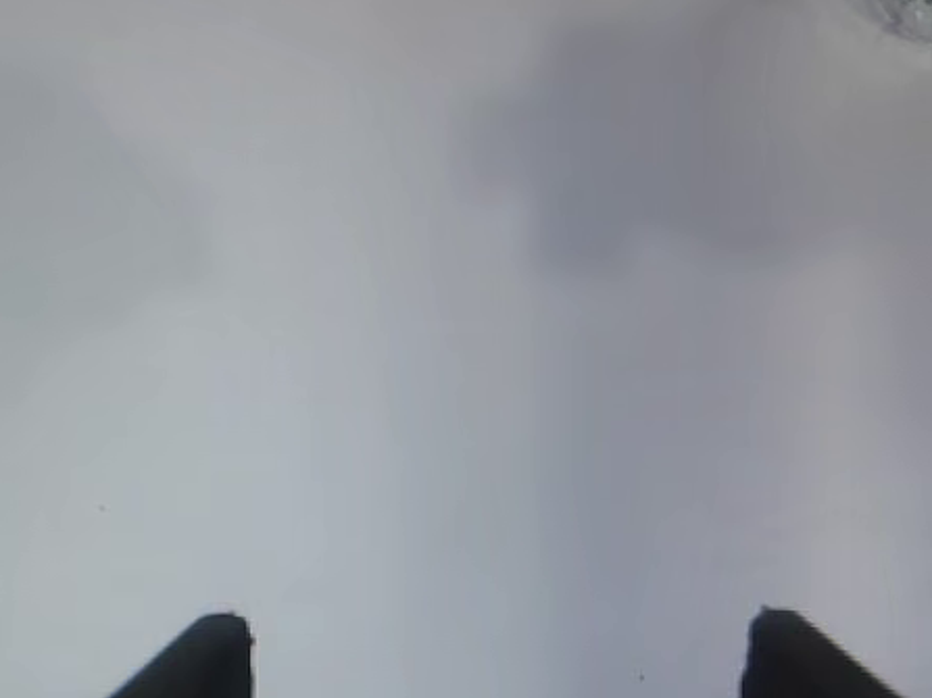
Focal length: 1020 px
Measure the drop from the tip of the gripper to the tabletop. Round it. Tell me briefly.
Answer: I'd estimate 15 cm.
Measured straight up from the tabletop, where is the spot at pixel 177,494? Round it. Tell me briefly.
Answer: Its height is 0 cm.
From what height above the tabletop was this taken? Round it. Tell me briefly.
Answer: It's 27 cm up.
